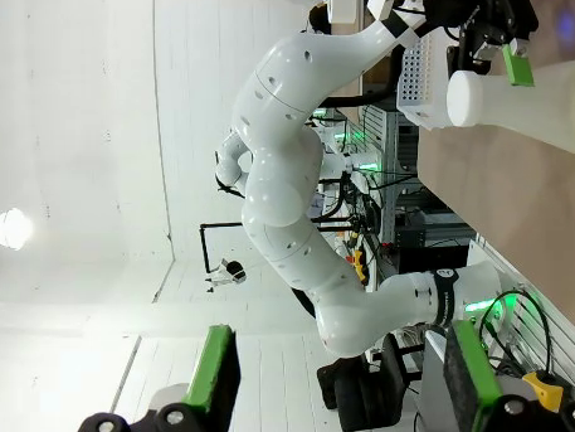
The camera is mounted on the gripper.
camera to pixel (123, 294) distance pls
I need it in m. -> 4.67 m
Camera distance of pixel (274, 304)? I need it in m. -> 4.42 m
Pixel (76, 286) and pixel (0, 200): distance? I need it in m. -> 1.67 m
